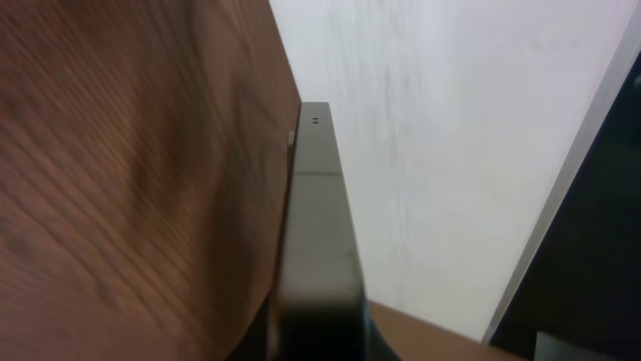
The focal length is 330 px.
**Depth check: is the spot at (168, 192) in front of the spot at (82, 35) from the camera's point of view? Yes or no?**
No

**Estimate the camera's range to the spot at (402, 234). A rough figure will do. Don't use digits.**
Sixty-eight centimetres

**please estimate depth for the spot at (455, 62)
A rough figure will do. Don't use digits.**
Thirty-six centimetres

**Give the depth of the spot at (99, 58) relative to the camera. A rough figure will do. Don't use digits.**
Twenty-five centimetres

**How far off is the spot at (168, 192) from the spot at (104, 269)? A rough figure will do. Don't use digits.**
Nine centimetres

